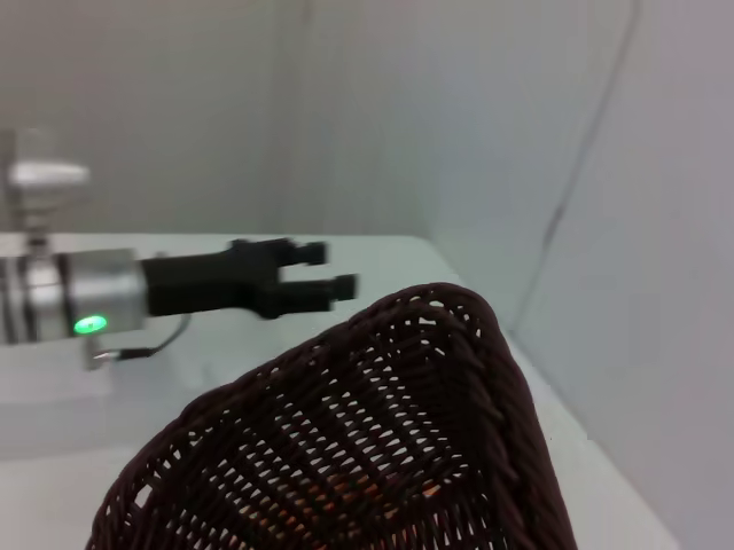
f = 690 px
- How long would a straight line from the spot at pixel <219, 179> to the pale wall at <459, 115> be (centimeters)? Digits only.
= 48.8
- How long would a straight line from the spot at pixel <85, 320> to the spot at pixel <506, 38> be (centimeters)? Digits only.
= 56.3
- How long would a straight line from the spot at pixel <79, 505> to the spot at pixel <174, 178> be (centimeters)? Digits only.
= 74.0
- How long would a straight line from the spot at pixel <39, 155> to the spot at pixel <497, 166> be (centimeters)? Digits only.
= 54.8
